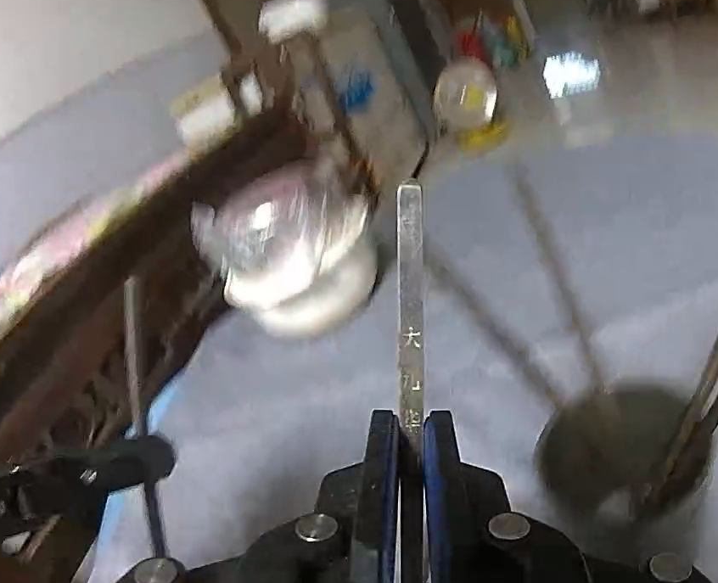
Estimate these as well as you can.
Between the point at (x=144, y=179) and the point at (x=591, y=30), the one lying at greater depth is the point at (x=591, y=30).
Straight-line distance, the point at (x=367, y=538) to the point at (x=478, y=19): 14 feet.
The point at (x=478, y=19) is at a depth of 12 feet.
From the lens, the point at (x=407, y=108) is about 9 feet away.
The distance from the camera to the point at (x=123, y=348) comes out to 2 feet.
The point at (x=144, y=179) and the point at (x=591, y=30) sit about 14 feet from each other.
